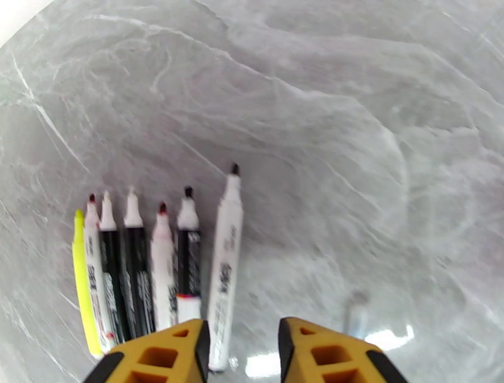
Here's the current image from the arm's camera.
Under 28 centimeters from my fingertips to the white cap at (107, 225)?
yes
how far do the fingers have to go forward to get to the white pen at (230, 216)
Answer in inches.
Around 3.0 inches forward.
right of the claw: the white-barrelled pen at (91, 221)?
no
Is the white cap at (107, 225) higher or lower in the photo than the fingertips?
In the photo, the white cap at (107, 225) appears higher than the fingertips.
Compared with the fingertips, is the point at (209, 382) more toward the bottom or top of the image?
The point at (209, 382) is closer to the bottom edge than the fingertips.
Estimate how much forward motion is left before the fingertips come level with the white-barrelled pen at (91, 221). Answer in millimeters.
About 81 millimeters, forward only.
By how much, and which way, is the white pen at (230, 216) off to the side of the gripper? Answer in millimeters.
About 11 millimeters left, I think.
